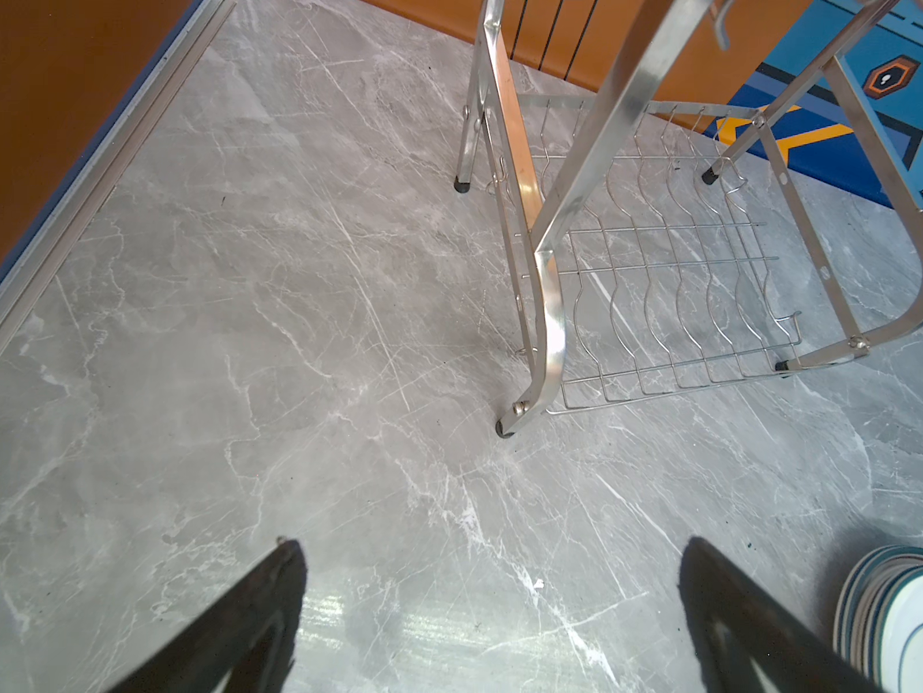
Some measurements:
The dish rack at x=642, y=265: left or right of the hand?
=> right
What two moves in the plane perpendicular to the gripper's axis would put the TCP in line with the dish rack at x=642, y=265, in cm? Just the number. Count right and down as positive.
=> [15.9, 3.0]
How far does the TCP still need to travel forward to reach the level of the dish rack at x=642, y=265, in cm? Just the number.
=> 33.4
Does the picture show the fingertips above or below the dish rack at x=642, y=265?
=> below
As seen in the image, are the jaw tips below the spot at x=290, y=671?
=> no
